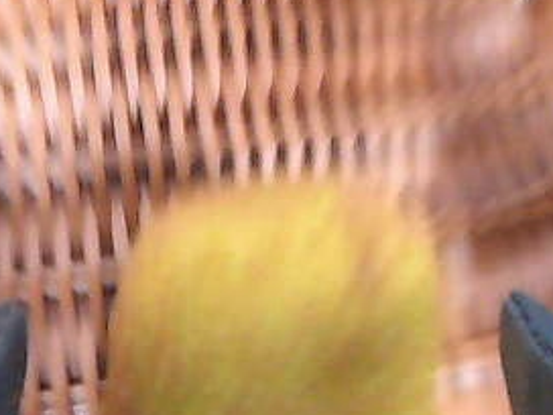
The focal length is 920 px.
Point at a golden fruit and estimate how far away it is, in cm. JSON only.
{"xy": [273, 387], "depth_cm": 12.5}
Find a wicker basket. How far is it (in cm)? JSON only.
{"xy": [11, 64], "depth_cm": 18.2}
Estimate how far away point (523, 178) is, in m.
0.186
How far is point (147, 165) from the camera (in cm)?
18.0
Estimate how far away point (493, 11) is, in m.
0.192
